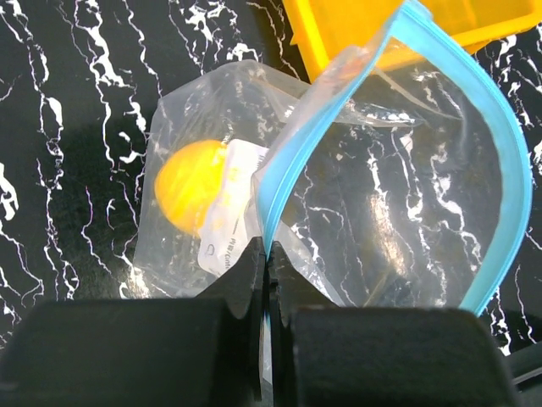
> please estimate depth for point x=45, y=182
29 centimetres.
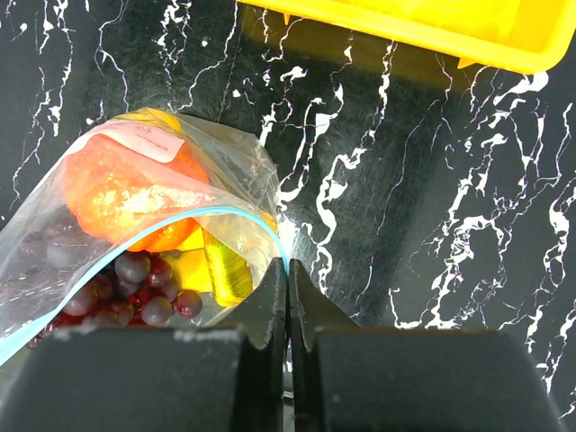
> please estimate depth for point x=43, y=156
32 centimetres.
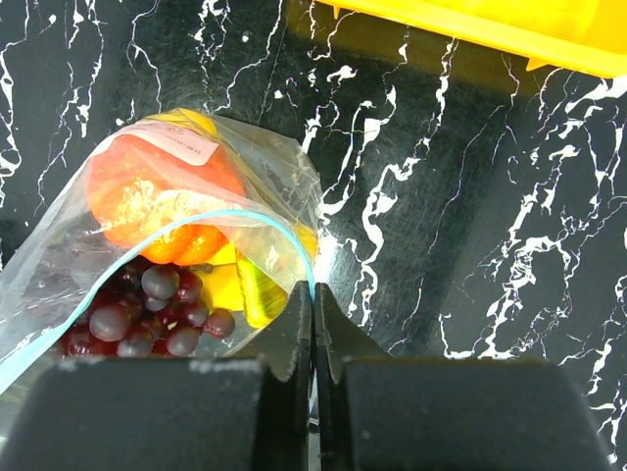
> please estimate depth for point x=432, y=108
30 centimetres.
